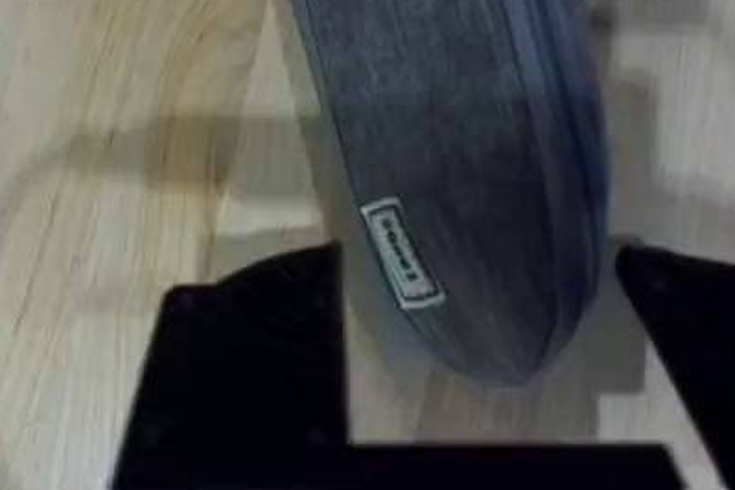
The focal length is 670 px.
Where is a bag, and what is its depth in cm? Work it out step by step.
Pixel: (437, 109)
Edges: (338, 141), (595, 73)
Size in pixels = sqrt((595 - 338)**2 + (141 - 73)**2) = 266 px
True size ~ 8.3 cm
Distance from the camera = focal length * true size / size in pixels = 670 * 8.3 / 266 = 20.9 cm
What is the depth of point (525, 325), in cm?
20.1
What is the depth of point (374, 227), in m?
0.223
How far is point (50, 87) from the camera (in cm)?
26.2
